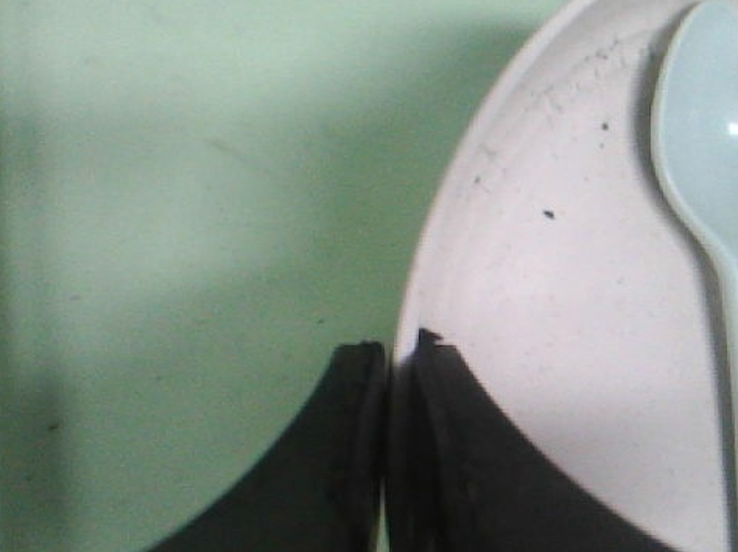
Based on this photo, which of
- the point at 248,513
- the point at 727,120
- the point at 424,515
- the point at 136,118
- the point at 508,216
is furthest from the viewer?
the point at 136,118

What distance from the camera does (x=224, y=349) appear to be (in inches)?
7.80

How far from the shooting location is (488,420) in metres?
0.095

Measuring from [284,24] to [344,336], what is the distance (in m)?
0.095

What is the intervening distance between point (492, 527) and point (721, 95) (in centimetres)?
14.3

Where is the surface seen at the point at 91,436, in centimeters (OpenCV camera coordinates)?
(-6.4, 3.7, 18.2)

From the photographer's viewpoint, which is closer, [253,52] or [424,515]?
[424,515]

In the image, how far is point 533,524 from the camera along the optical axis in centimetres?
7.2

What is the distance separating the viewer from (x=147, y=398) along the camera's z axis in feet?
0.619

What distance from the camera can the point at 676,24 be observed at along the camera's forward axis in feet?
0.557

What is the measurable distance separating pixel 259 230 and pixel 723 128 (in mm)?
120

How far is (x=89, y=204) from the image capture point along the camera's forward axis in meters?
0.192

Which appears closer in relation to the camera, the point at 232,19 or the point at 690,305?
the point at 690,305

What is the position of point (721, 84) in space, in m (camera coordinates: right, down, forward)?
(0.083, -0.045, 0.176)

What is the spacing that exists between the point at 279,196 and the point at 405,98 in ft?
0.178

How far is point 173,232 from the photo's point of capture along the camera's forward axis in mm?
199

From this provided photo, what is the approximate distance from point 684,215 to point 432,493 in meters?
0.109

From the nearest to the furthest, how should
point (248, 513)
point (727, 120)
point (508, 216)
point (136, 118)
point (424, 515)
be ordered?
point (248, 513) < point (424, 515) < point (508, 216) < point (727, 120) < point (136, 118)

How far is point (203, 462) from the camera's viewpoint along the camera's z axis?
0.191 metres

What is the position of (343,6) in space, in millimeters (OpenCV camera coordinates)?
(-8, -84, 234)

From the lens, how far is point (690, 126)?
174mm

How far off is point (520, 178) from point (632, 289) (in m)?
0.040

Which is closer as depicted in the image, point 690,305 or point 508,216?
point 508,216
